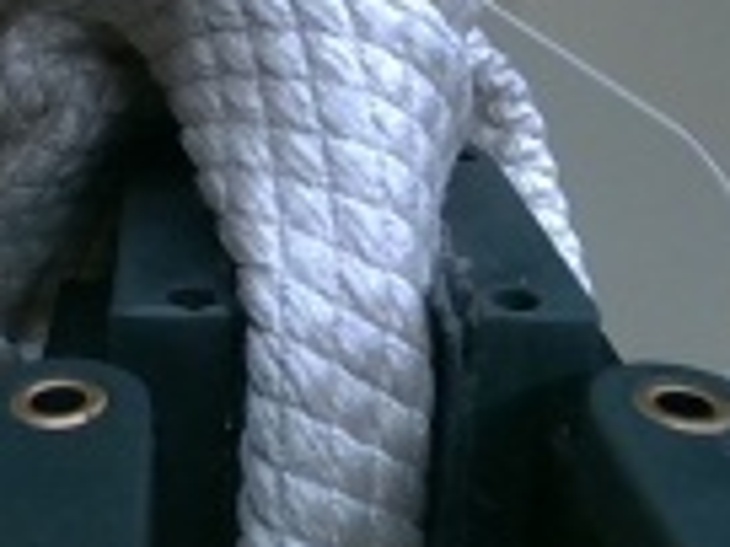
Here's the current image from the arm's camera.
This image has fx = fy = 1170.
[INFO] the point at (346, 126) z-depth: 83 millimetres
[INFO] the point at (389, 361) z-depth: 83 millimetres
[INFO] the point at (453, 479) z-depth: 83 millimetres
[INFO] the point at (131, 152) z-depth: 96 millimetres
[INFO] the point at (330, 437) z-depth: 83 millimetres
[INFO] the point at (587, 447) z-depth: 76 millimetres
